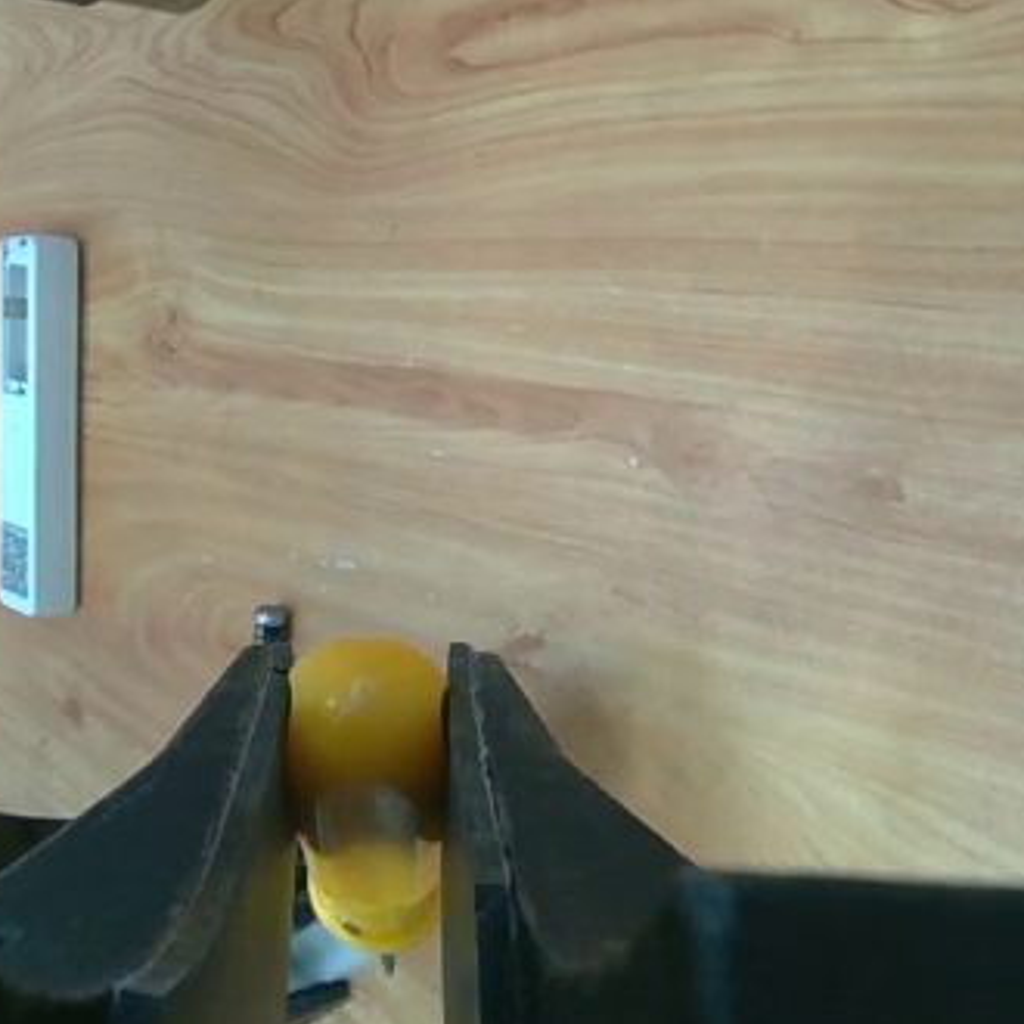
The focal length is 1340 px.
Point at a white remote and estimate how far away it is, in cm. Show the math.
Position in the image: (41, 262)
Edges: (38, 237), (38, 615)
Span in the image = 615 - 237 = 378 px
True span ≈ 14.7 cm
Depth = focal length · true span / span in the image = 1340 · 14.7 / 378 = 52.1 cm
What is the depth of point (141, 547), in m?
0.497
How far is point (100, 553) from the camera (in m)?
0.523
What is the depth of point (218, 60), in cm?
43.8
